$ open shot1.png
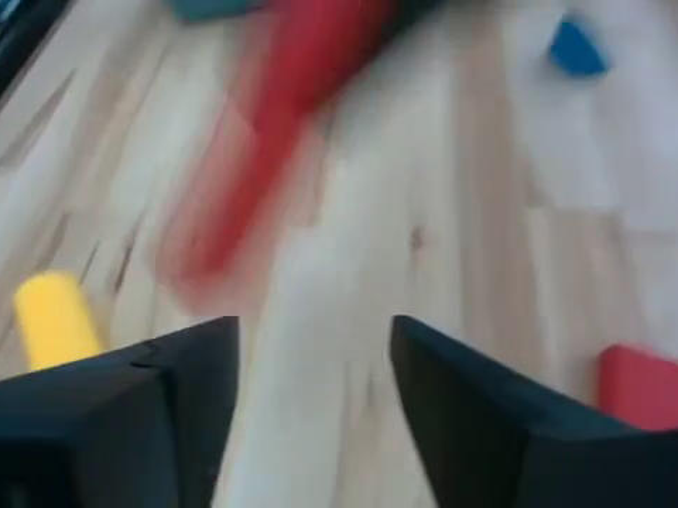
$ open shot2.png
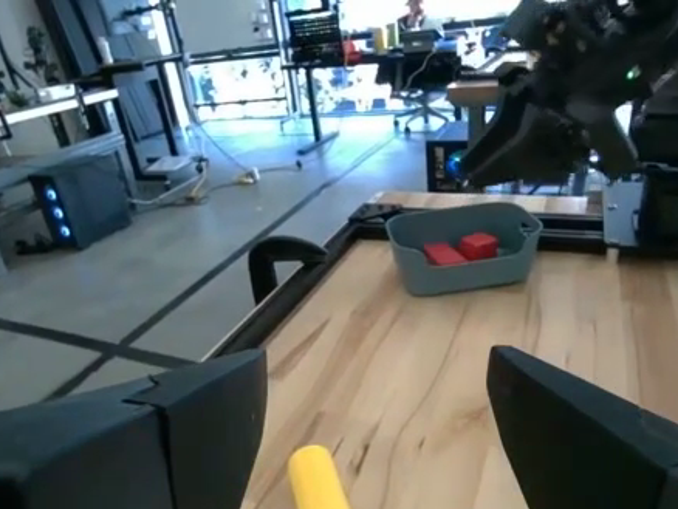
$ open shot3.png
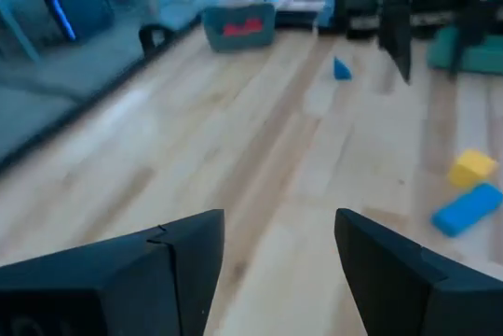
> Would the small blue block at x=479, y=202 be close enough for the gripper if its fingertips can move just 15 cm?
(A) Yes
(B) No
B
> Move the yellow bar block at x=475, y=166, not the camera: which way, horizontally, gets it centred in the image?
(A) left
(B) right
A
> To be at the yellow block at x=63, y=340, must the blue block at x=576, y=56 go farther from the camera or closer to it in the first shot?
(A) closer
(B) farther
A
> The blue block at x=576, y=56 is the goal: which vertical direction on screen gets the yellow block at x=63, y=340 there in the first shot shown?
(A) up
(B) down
A
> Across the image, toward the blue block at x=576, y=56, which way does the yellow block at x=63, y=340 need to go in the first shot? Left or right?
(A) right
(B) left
A
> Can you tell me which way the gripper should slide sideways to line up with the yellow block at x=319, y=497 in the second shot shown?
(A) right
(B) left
B
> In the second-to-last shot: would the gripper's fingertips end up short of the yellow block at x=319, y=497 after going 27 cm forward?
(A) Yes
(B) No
B
